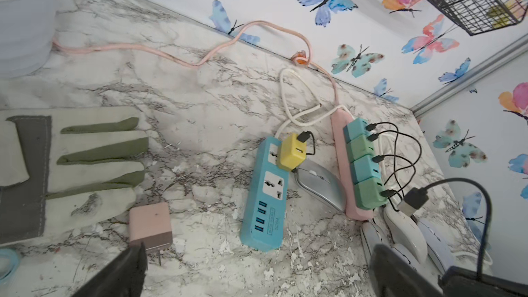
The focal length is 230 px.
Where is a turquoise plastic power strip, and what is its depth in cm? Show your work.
Pixel: (262, 223)
Opposite edges: (258, 249), (278, 139)
Size in pixels = √((278 - 258)² + (249 - 139)²) = 112 px
True size ≈ 15.9 cm
Distance from the camera = focal length · true size / size in pixels = 230 · 15.9 / 112 = 32.7 cm
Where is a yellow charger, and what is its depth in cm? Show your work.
Pixel: (292, 147)
Opposite edges: (288, 171), (297, 135)
Size in pixels = √((297 - 288)² + (171 - 135)²) = 37 px
True size ≈ 5.4 cm
Distance from the camera = focal length · true size / size in pixels = 230 · 5.4 / 37 = 33.6 cm
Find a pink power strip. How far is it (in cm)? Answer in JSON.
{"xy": [340, 118], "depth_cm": 52.2}
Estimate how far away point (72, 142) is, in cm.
26.7
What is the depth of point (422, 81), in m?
0.74
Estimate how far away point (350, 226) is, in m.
0.41
